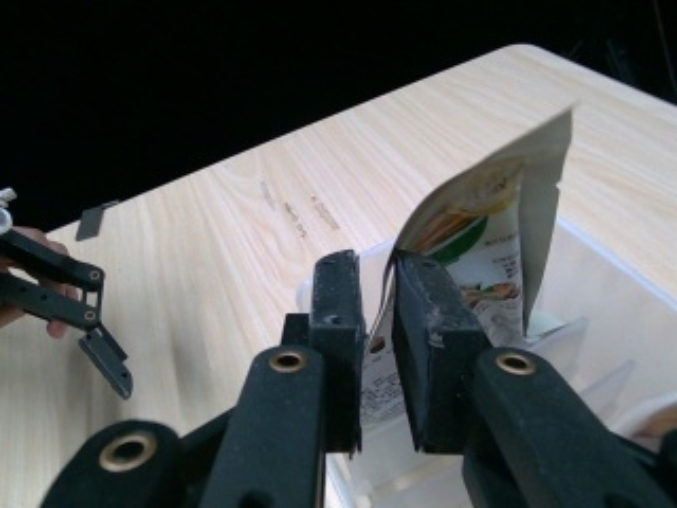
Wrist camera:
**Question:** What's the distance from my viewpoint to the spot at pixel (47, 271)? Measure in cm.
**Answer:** ~24.2 centimeters

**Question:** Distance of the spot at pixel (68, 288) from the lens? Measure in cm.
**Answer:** ~25.3 centimeters

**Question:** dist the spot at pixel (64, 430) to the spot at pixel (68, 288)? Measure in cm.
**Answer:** ~10.4 centimeters

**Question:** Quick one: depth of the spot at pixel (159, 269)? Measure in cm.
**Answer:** ~37.9 centimeters

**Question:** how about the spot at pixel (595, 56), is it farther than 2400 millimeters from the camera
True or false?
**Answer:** false

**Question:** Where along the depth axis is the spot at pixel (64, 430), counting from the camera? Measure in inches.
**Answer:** ~11.4 inches

